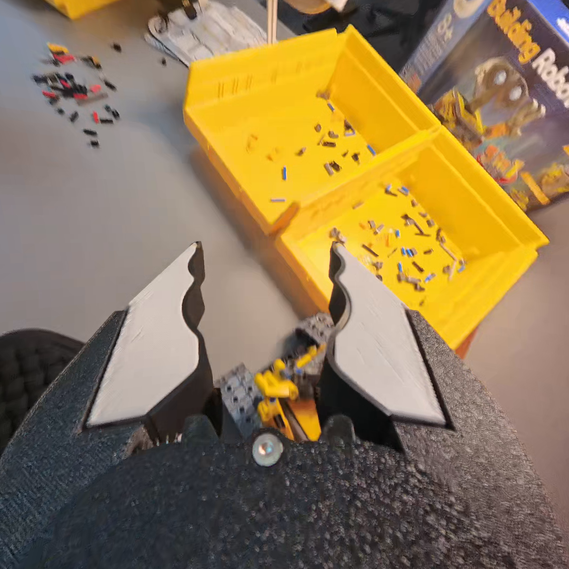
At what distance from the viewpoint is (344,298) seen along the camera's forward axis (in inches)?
3.98

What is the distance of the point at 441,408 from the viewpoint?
2.60 inches

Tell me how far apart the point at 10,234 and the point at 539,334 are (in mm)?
668

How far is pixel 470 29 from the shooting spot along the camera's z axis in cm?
36.1

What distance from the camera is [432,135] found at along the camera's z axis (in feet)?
1.262

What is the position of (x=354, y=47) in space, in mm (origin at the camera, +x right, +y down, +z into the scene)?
(108, -371, 418)

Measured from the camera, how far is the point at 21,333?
256 mm

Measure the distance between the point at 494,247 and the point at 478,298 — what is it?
13.8 cm

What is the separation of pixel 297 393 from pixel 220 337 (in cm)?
15.4

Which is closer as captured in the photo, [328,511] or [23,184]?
[328,511]

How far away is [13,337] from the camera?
252 mm

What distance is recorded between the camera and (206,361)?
0.248 ft

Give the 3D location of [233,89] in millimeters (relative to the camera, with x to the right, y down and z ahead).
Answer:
(-72, -271, 364)

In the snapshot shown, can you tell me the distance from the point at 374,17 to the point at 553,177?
2.268 meters

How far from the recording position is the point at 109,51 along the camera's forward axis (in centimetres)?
39.5

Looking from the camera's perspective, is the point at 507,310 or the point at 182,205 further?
the point at 507,310

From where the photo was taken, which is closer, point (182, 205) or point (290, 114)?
point (182, 205)
